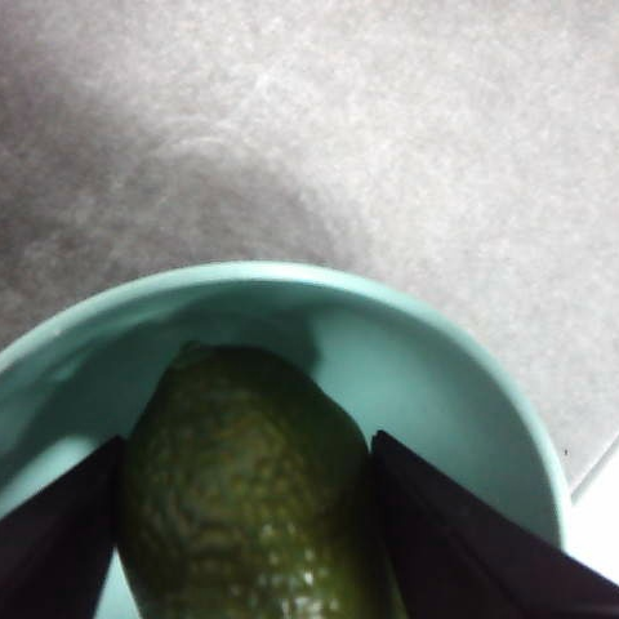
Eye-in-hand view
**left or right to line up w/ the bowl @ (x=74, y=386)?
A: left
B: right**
A

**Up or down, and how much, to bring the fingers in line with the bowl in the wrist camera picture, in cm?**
0.8 centimetres up

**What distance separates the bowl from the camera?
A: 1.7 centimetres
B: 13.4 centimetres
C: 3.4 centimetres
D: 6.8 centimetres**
B

